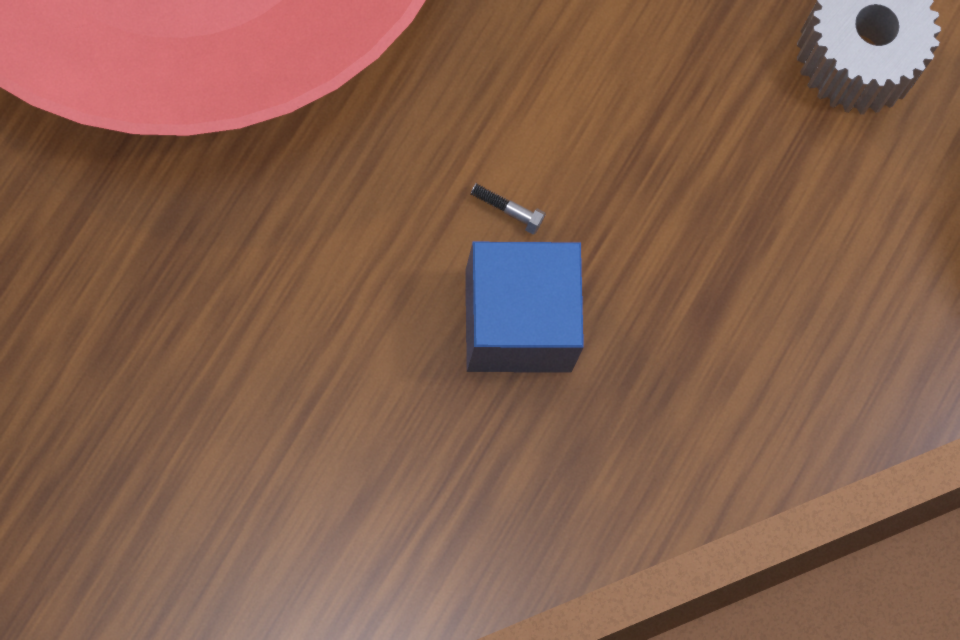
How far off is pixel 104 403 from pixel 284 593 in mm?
69

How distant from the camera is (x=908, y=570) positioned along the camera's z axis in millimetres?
636

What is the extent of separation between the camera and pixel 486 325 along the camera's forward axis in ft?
2.029

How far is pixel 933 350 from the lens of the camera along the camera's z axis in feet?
2.151

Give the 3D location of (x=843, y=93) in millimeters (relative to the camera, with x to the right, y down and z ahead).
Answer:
(100, -62, 661)

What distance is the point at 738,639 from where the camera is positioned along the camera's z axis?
0.628 meters

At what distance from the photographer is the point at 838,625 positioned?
63.1cm

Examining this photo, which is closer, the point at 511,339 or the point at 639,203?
the point at 511,339

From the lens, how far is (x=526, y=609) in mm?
629

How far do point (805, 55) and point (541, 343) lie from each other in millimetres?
120

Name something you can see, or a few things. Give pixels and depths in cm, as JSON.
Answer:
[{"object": "block", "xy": [523, 306], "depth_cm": 62.1}]

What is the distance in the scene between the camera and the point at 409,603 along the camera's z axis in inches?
24.69

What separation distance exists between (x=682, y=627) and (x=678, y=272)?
0.319ft

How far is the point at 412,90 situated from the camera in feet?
2.177

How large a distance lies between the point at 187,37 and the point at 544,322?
13.0cm

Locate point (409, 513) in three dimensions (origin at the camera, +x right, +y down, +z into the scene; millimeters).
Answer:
(-19, 51, 633)
